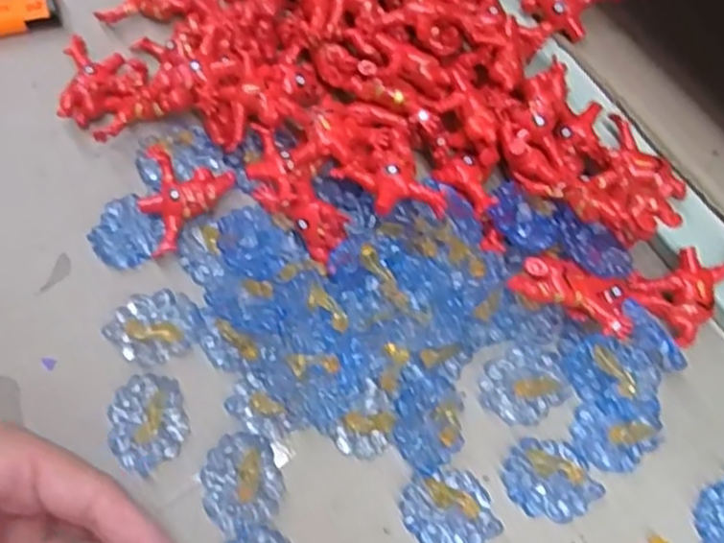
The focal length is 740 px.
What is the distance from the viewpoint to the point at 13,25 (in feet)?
1.182

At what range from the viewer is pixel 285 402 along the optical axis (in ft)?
0.953

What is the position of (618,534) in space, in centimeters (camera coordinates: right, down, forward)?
(10.3, 10.6, 30.0)

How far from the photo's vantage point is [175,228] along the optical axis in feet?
1.067

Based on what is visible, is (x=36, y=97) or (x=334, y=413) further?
(x=36, y=97)

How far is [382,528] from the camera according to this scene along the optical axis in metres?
0.297

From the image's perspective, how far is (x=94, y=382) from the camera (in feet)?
1.008

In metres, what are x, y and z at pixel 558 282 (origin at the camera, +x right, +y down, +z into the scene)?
(0.079, 0.004, 0.299)

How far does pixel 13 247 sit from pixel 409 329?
0.591 feet

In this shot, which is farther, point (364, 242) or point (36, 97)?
point (36, 97)

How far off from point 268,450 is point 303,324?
2.06 inches

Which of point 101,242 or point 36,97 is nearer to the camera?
point 101,242

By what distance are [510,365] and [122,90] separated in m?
0.215

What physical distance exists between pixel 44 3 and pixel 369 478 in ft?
0.899

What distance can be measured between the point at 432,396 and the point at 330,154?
11.1 centimetres

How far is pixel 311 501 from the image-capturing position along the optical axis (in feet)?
0.987

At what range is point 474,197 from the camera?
32.5cm

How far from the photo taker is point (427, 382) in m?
0.305

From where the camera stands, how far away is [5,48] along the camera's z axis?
1.187ft

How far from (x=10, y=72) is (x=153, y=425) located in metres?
0.194

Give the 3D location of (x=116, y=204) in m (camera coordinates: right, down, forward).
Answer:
(-0.111, -0.030, 0.332)
